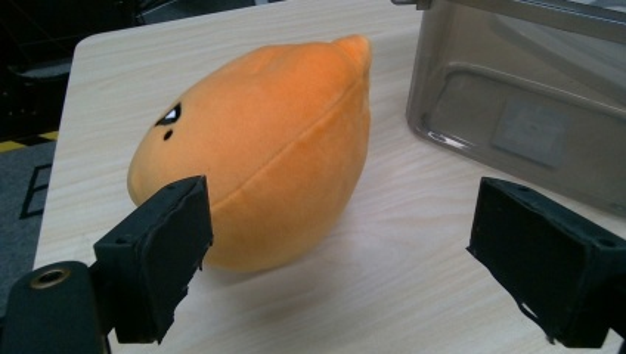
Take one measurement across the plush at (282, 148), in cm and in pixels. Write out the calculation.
Physical size ~ 9.5 cm
Opposite edges: (202, 80), (346, 202)
Size in pixels = sqrt((346 - 202)**2 + (202 - 80)**2) = 189 px
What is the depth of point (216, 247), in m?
0.142
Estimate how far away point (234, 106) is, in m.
0.141
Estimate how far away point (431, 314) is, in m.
0.192
